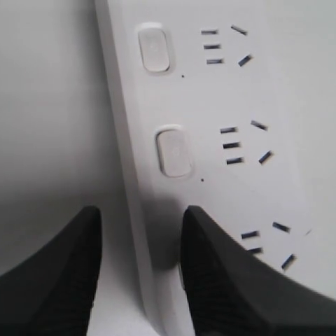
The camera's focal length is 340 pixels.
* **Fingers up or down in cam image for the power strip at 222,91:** up
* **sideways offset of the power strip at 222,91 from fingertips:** 32 mm to the right
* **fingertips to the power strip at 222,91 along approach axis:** 35 mm
